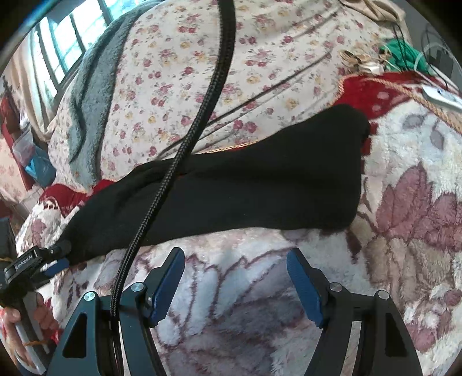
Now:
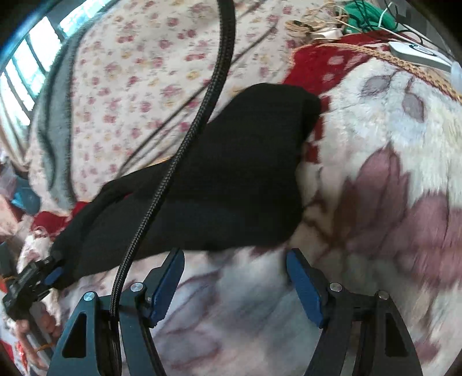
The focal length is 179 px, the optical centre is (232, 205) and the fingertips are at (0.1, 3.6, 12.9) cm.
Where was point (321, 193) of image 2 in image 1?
[366, 196]
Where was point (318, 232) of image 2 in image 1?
[368, 223]
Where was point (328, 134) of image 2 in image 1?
[374, 152]
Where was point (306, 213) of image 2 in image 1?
[358, 208]
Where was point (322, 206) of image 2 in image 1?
[367, 206]
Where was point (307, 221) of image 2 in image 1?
[360, 214]
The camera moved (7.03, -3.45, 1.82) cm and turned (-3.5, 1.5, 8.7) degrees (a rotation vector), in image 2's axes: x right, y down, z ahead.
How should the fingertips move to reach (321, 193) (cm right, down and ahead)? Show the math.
Match in image 1: (366, 196)
Lens distortion: too large to triangulate
Depth by eye ≈ 15.7 cm
Right of the camera ≈ 8.6 cm
Down from the camera ≈ -1.1 cm
Offset = (right, down, depth) - fingertips = (8.6, -1.1, 15.7) - (0.1, 3.6, 12.9) = (8.5, -4.7, 2.8) cm
Is that point where the fingertips would close? no
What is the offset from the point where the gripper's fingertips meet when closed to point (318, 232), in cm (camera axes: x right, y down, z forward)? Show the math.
Match in image 1: (368, 223)
Lens distortion: too large to triangulate
Depth by eye ≈ 13.5 cm
Right of the camera ≈ 7.2 cm
Down from the camera ≈ 2.3 cm
Offset = (right, down, depth) - fingertips = (7.2, 2.3, 13.5) - (0.1, 3.6, 12.9) = (7.1, -1.3, 0.6) cm
Is that point where the fingertips would close? no
